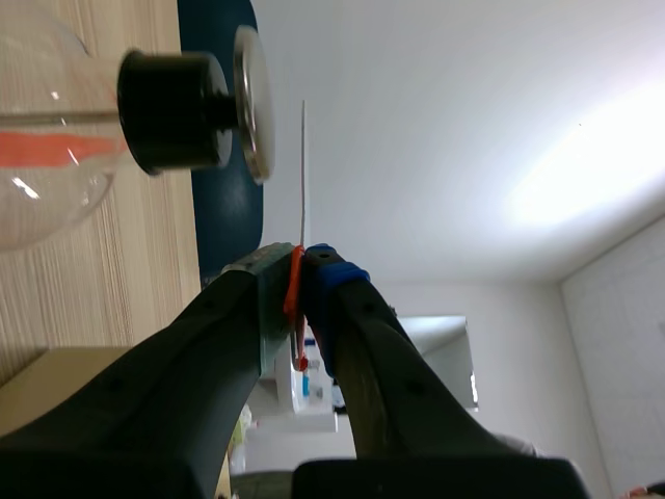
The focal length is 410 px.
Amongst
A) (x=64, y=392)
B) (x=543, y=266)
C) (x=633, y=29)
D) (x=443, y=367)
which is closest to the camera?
(x=64, y=392)

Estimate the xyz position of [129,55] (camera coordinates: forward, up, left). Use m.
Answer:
(0.120, 0.058, 0.063)

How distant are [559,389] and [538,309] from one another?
0.510m

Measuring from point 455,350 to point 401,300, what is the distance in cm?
51.6

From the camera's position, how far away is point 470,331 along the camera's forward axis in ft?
8.724

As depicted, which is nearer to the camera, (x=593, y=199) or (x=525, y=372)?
(x=593, y=199)

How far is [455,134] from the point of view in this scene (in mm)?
1390

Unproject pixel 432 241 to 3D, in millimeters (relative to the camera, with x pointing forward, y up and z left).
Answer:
(2156, 30, -499)

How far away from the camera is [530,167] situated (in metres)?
1.567

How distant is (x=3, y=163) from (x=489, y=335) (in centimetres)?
281.6

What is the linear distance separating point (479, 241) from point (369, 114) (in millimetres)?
1151

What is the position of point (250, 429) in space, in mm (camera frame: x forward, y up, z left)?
(2290, -1036, 498)

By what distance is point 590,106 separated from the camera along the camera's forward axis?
1.272 meters

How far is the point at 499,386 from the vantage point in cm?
252.7

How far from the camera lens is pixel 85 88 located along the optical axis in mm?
116

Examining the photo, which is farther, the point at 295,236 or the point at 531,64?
the point at 295,236

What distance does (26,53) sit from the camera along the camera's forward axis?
0.375 feet

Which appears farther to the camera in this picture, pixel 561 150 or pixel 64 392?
pixel 561 150

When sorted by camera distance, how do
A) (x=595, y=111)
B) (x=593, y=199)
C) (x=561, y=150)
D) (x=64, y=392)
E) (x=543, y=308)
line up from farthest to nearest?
(x=543, y=308), (x=593, y=199), (x=561, y=150), (x=595, y=111), (x=64, y=392)

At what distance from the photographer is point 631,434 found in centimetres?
214.2

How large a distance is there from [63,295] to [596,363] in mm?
2815

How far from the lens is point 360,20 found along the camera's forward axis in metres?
0.995

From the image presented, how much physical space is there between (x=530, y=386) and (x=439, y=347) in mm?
687
